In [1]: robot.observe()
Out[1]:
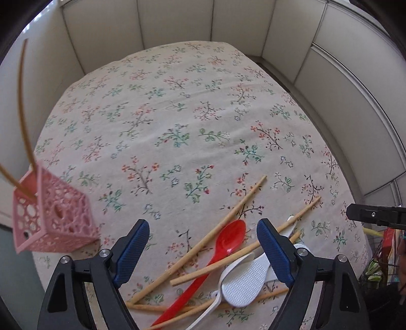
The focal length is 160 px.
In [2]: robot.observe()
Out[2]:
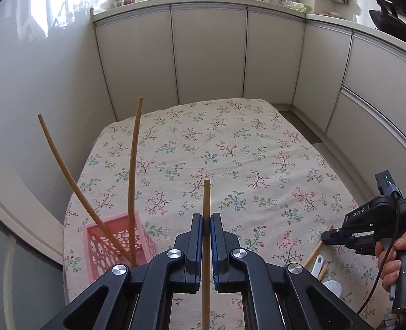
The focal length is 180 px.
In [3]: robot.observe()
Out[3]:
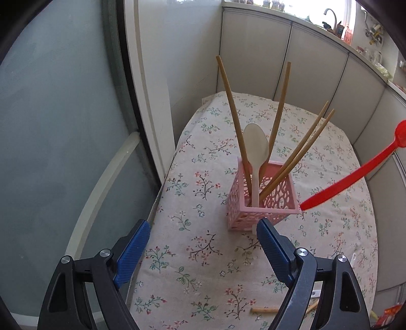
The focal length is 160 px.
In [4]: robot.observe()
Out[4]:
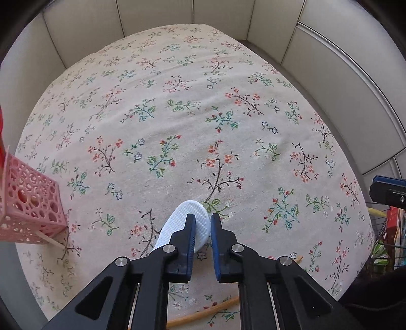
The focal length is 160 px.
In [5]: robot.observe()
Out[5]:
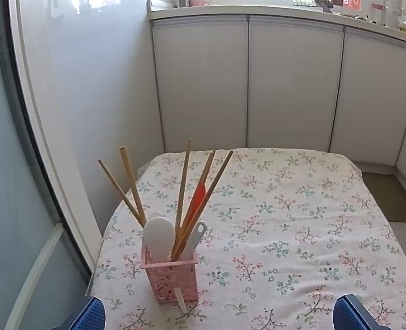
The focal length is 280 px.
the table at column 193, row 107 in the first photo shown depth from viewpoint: 254mm.
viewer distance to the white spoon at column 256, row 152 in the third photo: 181mm.
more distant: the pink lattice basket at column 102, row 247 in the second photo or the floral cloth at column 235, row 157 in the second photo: The floral cloth.
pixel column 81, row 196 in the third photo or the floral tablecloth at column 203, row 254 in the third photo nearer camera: Pixel column 81, row 196 in the third photo.
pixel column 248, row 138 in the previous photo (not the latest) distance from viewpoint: 180mm.
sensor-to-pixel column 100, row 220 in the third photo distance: 149mm.
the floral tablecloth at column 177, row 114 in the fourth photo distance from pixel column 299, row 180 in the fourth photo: 174mm.
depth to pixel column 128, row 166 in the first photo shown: 202mm.
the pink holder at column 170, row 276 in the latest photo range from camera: 363mm.
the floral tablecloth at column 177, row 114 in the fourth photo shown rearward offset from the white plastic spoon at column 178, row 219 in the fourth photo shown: 62mm.
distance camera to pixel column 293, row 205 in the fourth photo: 155mm.
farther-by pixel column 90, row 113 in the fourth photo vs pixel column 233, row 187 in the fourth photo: 31mm.
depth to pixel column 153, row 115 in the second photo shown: 546mm.
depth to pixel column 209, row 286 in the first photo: 151mm.
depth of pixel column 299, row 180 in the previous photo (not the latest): 166mm.
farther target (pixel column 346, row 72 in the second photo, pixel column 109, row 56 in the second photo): Pixel column 109, row 56 in the second photo.
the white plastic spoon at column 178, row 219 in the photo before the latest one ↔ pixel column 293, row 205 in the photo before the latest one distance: 127mm.
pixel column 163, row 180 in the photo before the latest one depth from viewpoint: 158mm.
